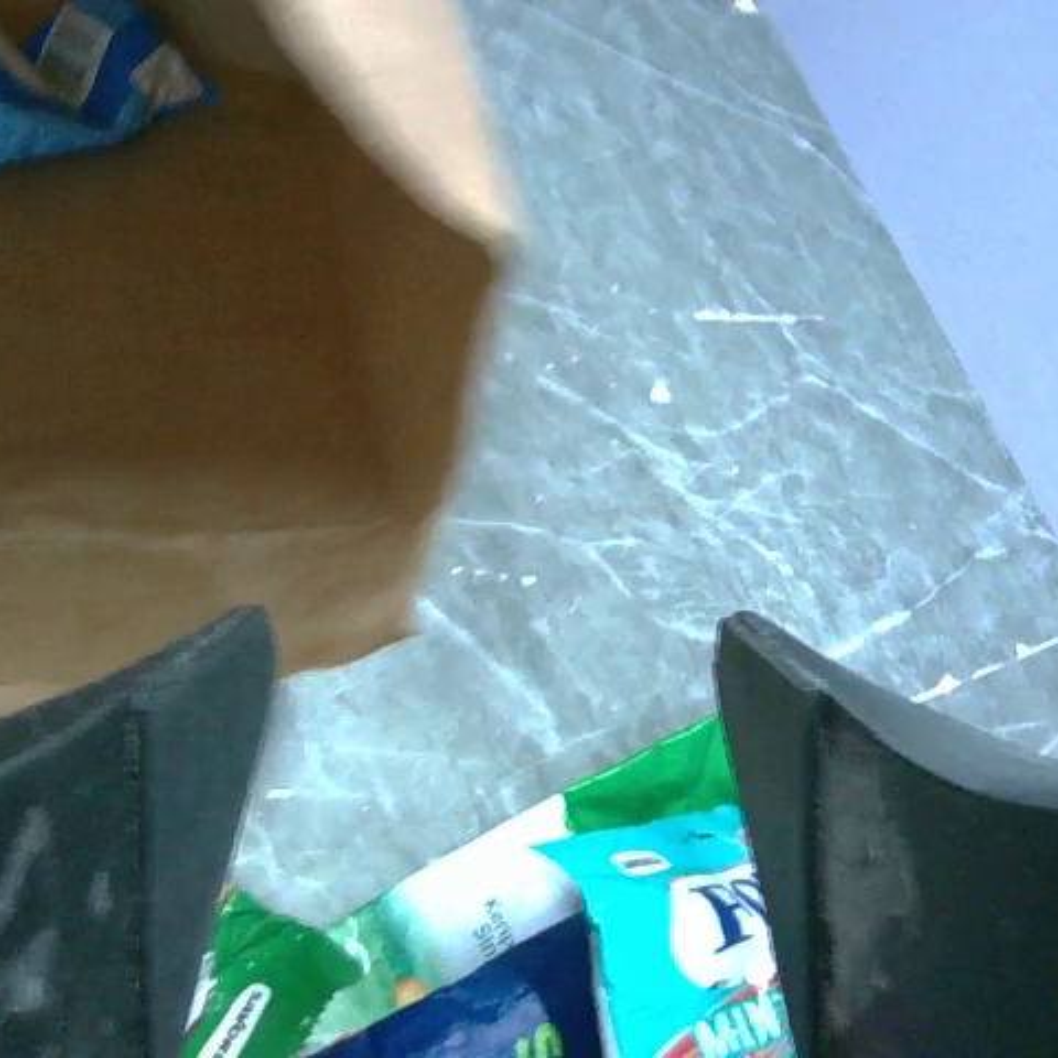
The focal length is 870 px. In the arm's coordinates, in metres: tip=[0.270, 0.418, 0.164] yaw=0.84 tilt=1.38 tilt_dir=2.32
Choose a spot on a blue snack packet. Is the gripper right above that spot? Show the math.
Blue snack packet: at (527, 1003)
Going straight down, the gripper lands at: (302, 780)
Error right in the picture ≈ 0.056 m
Error up in the picture ≈ -0.063 m
Picture right, in the arm's axes = (cos(yaw), sin(yaw)) = (cos(0.84), sin(0.84)) = (0.667, 0.745)
Picture up, in the arm's axes = (-sin(yaw), cos(yaw)) = (-0.745, 0.667)
Move = error right × picture right + error up × picture up = 0.056 × (0.667, 0.745) + (-0.063) × (-0.745, 0.667) = (0.084, 0.000) m
Target = tip + move = (0.270, 0.418) + (0.084, 0.000) = (0.354, 0.418) m
Length of the move = √(0.084² + 0.000²) = 0.084 m
Lined up (within 0.02 m)? 0.084 ≥ 0.02, so no
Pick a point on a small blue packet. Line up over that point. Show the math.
Small blue packet: at (98, 76)
Going straight down, the gripper lands at: (302, 780)
Error right in the picture ≈ -0.116 m
Error up in the picture ≈ 0.253 m
Picture right, in the arm's axes = (cos(yaw), sin(yaw)) = (cos(0.84), sin(0.84)) = (0.667, 0.745)
Picture up, in the arm's axes = (-sin(yaw), cos(yaw)) = (-0.745, 0.667)
Move = error right × picture right + error up × picture up = -0.116 × (0.667, 0.745) + 0.253 × (-0.745, 0.667) = (-0.266, 0.082) m
Target = tip + move = (0.270, 0.418) + (-0.266, 0.082) = (0.004, 0.500) m
Length of the move = √((-0.266)² + 0.082²) = 0.278 m
Lined up already (within 0.02 m)? 0.278 ≥ 0.02, so no
